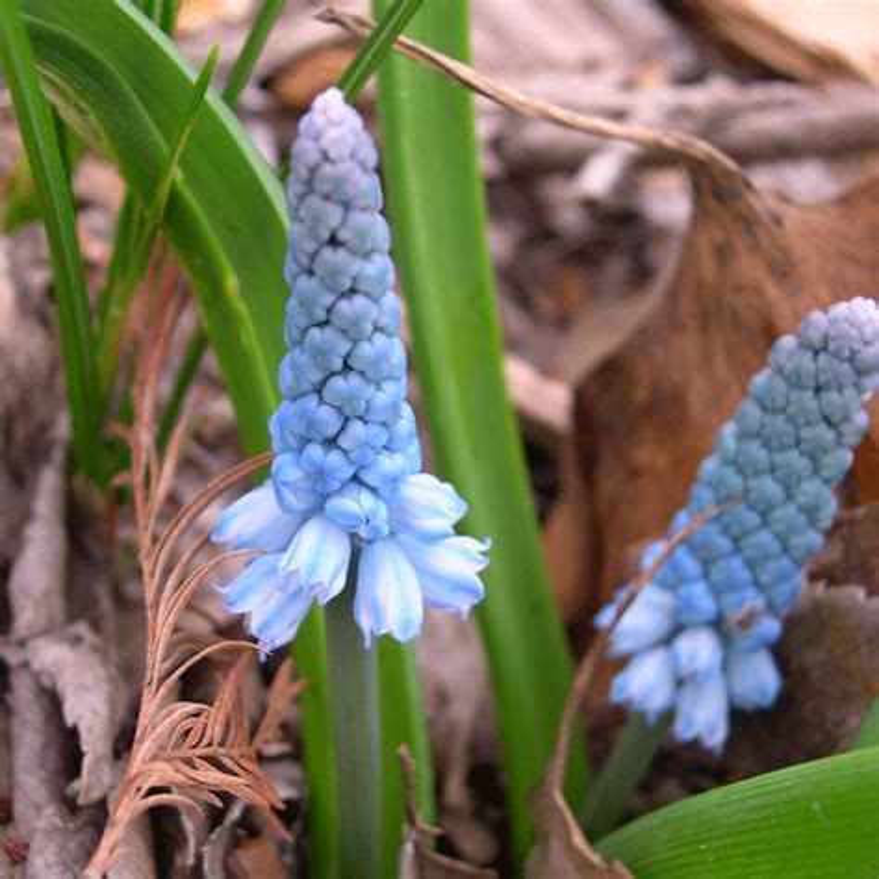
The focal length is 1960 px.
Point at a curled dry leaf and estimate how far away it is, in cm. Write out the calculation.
Position in the image: (171, 573)
Endpoints: (171, 267), (193, 813)
Span in pixels = sqrt((193 - 171)**2 + (813 - 267)**2) = 546 px
Real span ~ 5.2 cm
Distance from the camera = focal length * real span / span in pixels = 1960 * 5.2 / 546 = 18.7 cm
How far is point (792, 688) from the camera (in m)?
0.222
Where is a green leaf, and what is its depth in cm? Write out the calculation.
Position in the image: (214, 260)
Endpoints: (117, 0), (332, 876)
Span in pixels = sqrt((332 - 117)**2 + (876 - 0)**2) = 902 px
Real span ~ 9.1 cm
Distance from the camera = focal length * real span / span in pixels = 1960 * 9.1 / 902 = 19.8 cm
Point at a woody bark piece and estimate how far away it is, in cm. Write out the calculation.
Position in the image: (30, 622)
Endpoints: (30, 837), (60, 444)
Span in pixels = sqrt((60 - 30)**2 + (837 - 444)**2) = 394 px
Real span ~ 4.4 cm
Distance from the camera = focal length * real span / span in pixels = 1960 * 4.4 / 394 = 21.9 cm
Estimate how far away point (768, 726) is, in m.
0.227
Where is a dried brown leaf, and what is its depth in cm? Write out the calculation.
Position in the image: (84, 700)
Endpoints: (65, 629), (108, 792)
Span in pixels = sqrt((108 - 65)**2 + (792 - 629)**2) = 169 px
Real span ~ 1.8 cm
Distance from the camera = focal length * real span / span in pixels = 1960 * 1.8 / 169 = 20.9 cm
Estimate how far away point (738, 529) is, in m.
0.198
